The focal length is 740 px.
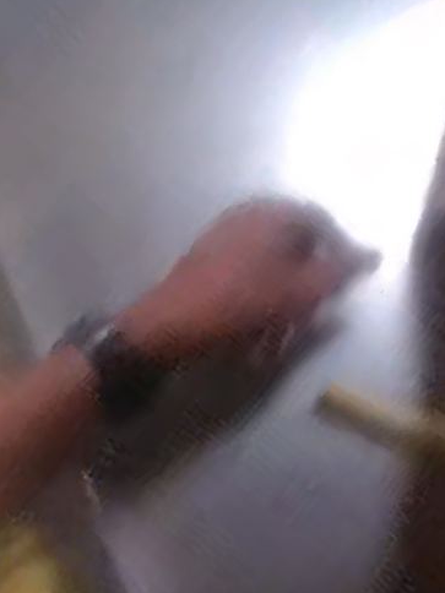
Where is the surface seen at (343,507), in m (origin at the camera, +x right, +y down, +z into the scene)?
(0.068, 0.118, 0.415)

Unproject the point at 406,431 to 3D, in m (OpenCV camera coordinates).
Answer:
(0.103, 0.076, 0.414)

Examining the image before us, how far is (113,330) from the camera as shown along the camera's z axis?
1.170 ft

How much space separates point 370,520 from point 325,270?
0.15 metres

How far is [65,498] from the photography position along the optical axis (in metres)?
0.37

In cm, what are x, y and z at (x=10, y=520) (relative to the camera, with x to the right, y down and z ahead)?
(-9.9, 10.4, 35.7)

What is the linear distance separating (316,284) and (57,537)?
0.20 meters

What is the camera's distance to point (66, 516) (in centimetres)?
36.8

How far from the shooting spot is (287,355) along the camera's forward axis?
473 mm

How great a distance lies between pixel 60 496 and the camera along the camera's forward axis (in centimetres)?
36.4

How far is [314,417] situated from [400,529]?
0.08 meters

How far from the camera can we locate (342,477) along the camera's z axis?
420mm

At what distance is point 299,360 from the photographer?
0.46 metres

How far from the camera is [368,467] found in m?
0.42

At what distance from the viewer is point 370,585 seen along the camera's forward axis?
397mm
